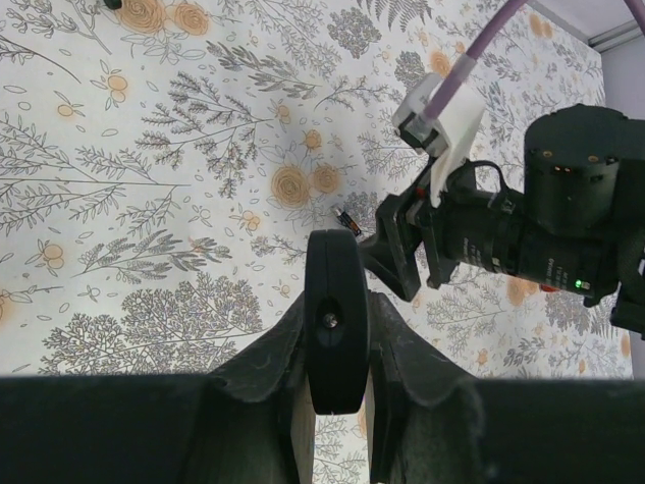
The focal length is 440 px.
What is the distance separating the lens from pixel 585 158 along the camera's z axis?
212 mm

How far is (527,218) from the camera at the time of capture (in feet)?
0.916

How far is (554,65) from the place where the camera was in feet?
2.389

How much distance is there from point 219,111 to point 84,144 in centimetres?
10.8

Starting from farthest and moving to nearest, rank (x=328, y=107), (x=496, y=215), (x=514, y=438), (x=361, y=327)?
(x=328, y=107) → (x=496, y=215) → (x=361, y=327) → (x=514, y=438)

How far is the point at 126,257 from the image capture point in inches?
12.70

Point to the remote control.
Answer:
(348, 221)

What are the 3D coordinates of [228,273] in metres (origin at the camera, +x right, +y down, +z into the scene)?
(-0.075, 0.026, 0.363)

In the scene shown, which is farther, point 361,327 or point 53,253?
point 53,253

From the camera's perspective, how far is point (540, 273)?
0.923ft

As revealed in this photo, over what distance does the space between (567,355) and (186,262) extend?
23.19 inches

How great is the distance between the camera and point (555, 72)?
728 millimetres

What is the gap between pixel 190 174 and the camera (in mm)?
355

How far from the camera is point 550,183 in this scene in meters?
0.229

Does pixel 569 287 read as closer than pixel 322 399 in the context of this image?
No

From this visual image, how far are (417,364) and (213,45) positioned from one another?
1.209ft

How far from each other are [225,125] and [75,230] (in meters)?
0.142

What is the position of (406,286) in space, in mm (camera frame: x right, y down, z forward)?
(67, 36, 346)
